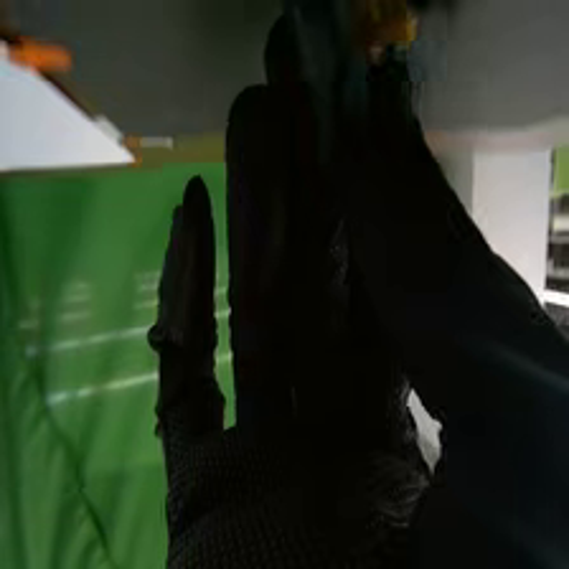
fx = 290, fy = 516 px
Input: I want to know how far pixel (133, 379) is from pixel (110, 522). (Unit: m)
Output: 0.355 m.
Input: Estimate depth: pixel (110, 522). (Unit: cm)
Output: 121.2 cm.
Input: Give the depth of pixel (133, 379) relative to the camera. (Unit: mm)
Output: 1218 mm.
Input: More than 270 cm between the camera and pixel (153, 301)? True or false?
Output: False.
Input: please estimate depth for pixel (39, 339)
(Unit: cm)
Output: 107.7 cm.
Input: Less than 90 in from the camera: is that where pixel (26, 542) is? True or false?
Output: True.
